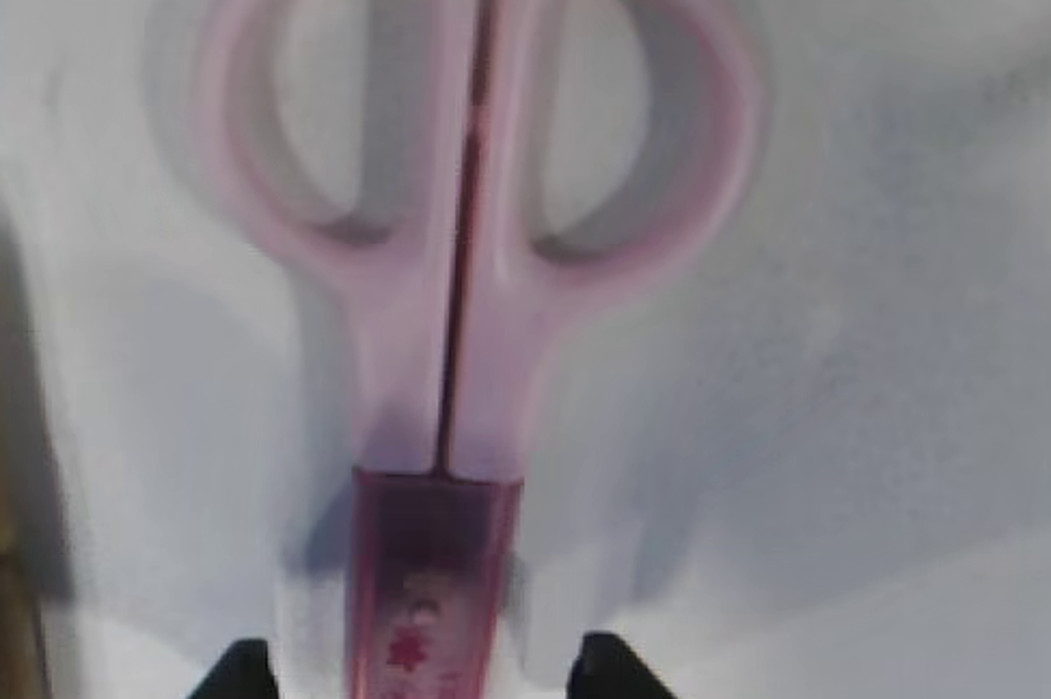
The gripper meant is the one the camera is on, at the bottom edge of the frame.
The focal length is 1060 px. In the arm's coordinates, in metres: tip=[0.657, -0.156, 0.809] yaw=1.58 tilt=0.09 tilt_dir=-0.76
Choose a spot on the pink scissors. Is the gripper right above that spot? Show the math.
Pink scissors: at (452, 488)
Going straight down, the gripper lands at: (415, 660)
Error right in the image ≈ 0.003 m
Error up in the image ≈ 0.022 m
Image right, in the arm's axes = (cos(yaw), sin(yaw)) = (cos(1.58), sin(1.58)) = (-0.009, 1.000)
Image up, in the arm's axes = (-sin(yaw), cos(yaw)) = (-1.000, -0.009)
Move = error right * image right + error up * image up = 0.003 * (-0.009, 1.000) + 0.022 * (-1.000, -0.009) = (-0.022, 0.003) m
New position = tip + move = (0.657, -0.156) + (-0.022, 0.003) = (0.635, -0.153) m
Distance to move = sqrt((-0.022)^2 + 0.003^2) = 0.022 m
Lined up (within 0.02 m)? 0.022 >= 0.02, so no
